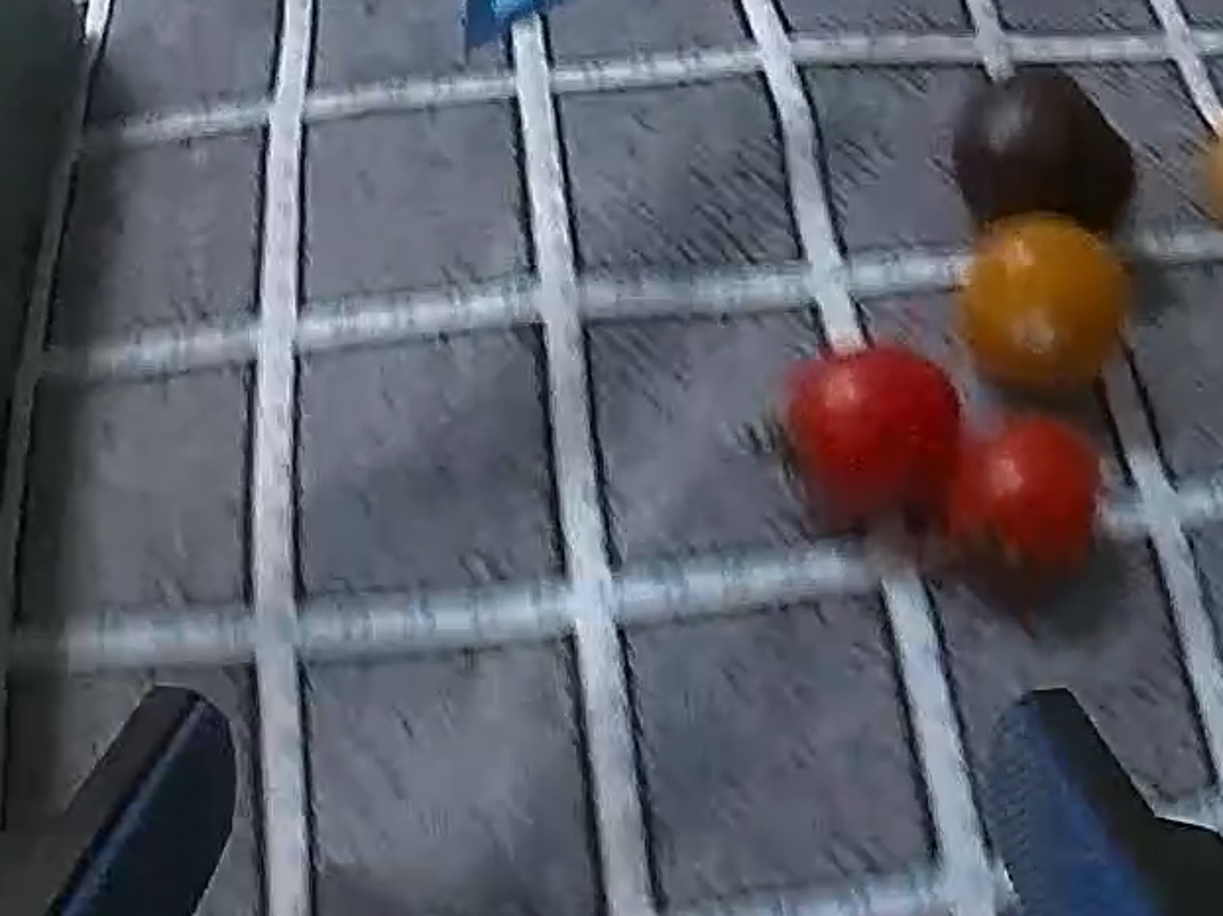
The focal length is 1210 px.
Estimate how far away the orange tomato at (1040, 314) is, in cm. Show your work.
Actual size: about 2.4 cm
Edge pixels: (1013, 396), (1071, 223)
Size in pixels = sqrt((1071 - 1013)^2 + (396 - 223)^2) = 182 px
Distance from the camera = focal length * actual size / size in pixels = 1210 * 2.4 / 182 = 16.0 cm
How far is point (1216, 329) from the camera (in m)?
0.168
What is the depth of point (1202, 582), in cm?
14.8
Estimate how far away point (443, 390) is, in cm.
16.2
